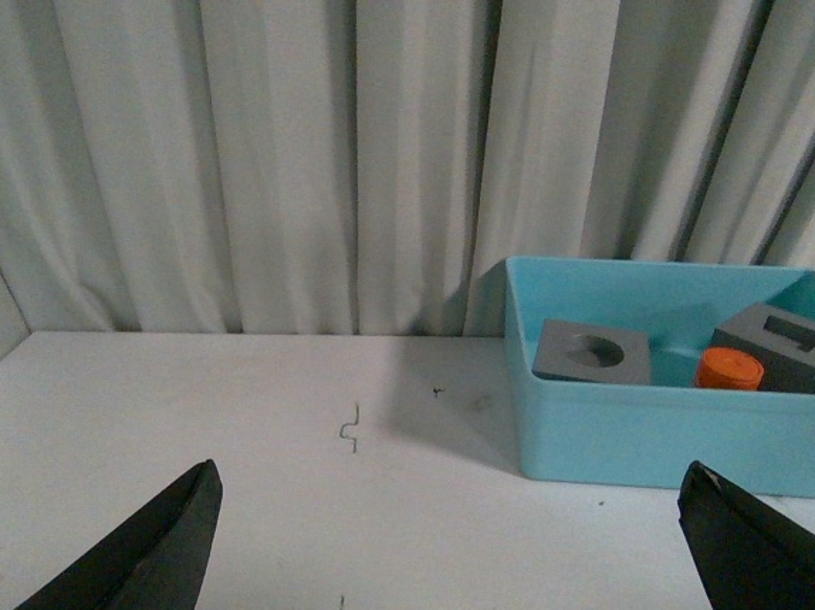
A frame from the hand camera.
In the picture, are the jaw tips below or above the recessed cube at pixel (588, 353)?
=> below
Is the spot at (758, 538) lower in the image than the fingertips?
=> yes
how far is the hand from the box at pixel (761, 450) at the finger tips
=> roughly 421 millimeters
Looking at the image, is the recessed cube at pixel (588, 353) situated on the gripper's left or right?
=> right
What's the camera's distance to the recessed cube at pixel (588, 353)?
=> roughly 485 millimeters
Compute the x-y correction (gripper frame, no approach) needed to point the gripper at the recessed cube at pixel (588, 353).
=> right: 164 millimeters, then down: 177 millimeters
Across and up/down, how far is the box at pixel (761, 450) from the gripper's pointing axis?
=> right: 271 millimeters, then down: 206 millimeters
